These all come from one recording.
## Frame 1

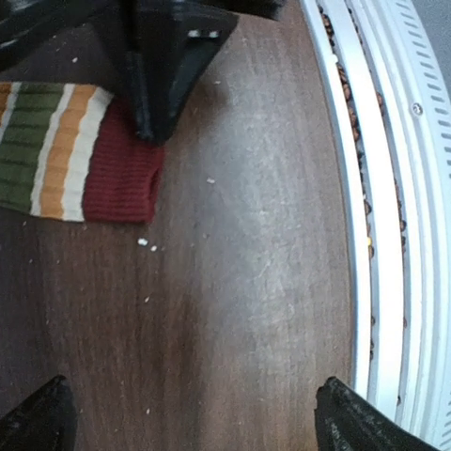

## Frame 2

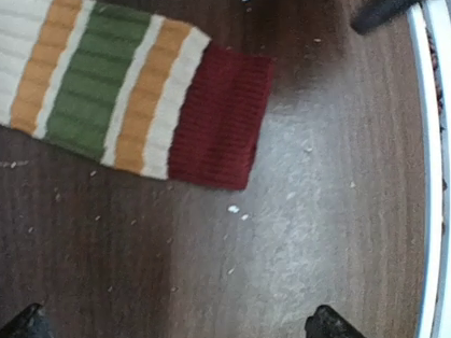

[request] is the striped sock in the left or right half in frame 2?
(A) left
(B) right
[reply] (A) left
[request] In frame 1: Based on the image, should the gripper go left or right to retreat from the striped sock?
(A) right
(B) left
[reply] (A) right
